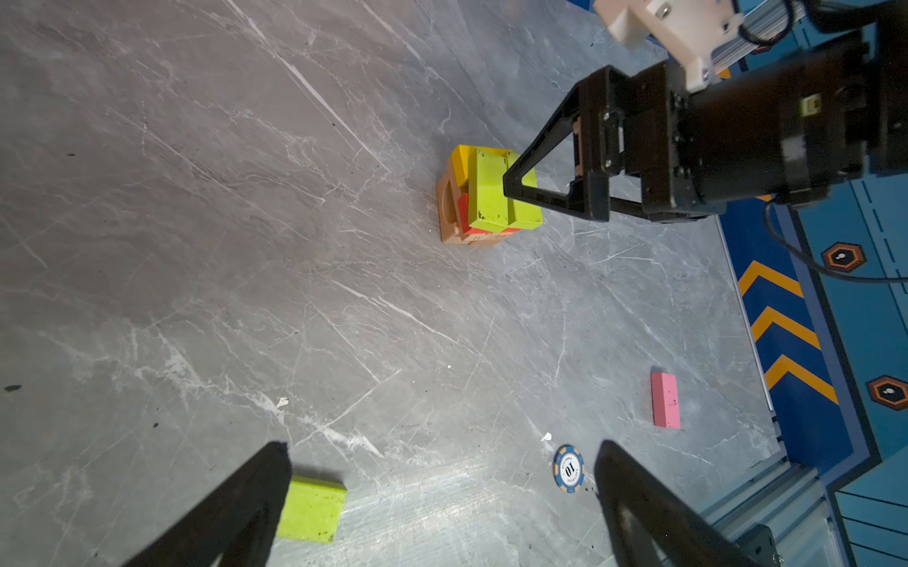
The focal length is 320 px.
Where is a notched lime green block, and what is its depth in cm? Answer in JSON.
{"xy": [487, 164], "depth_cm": 26.4}
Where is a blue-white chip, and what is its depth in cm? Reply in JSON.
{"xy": [569, 471], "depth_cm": 32.1}
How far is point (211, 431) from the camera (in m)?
0.210
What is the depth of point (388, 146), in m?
0.314
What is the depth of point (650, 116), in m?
0.155
